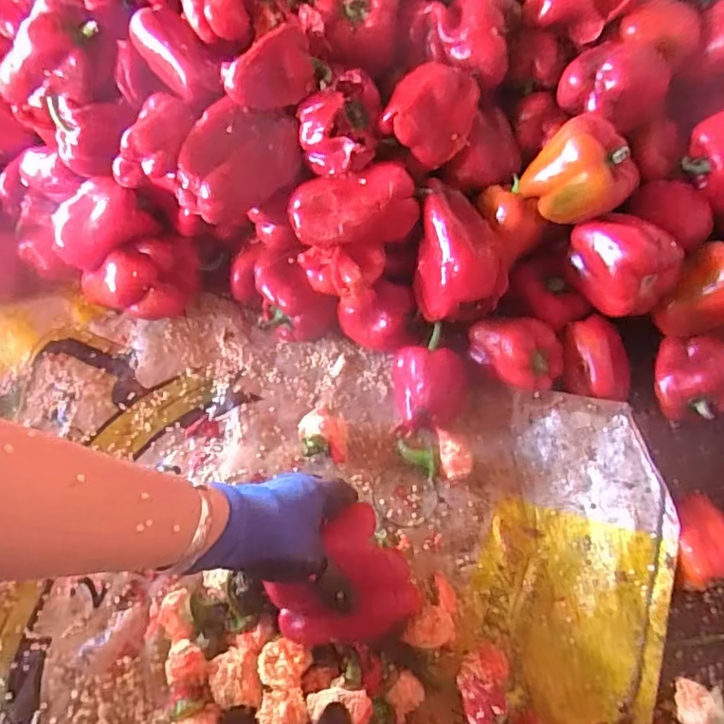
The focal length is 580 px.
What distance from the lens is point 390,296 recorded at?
1.977ft

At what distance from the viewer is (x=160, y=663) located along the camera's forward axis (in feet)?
1.596

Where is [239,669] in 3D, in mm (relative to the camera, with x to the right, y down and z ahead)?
(-94, 235, 446)

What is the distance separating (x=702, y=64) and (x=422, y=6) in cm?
30.2

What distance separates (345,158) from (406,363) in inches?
8.20

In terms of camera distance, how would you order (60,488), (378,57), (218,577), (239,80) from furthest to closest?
(378,57)
(239,80)
(218,577)
(60,488)

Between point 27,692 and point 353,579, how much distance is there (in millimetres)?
279

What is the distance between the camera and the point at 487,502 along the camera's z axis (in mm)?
551

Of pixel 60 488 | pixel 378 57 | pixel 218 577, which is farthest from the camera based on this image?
pixel 378 57

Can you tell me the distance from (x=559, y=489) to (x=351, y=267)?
0.288m

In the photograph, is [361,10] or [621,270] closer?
[621,270]

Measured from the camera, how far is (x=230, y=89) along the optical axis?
0.549 meters

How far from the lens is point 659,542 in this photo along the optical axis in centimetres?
48.1

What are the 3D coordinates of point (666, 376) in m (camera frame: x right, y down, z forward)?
(0.295, 0.014, 0.564)

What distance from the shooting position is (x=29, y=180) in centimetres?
64.7

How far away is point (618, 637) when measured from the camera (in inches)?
18.44

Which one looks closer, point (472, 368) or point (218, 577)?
point (218, 577)

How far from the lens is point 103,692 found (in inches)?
18.47

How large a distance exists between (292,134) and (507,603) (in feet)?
1.561

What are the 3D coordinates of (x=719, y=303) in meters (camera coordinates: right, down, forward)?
(0.328, -0.053, 0.535)

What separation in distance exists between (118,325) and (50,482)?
0.411 metres

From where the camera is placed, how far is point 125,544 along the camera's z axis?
0.319 m
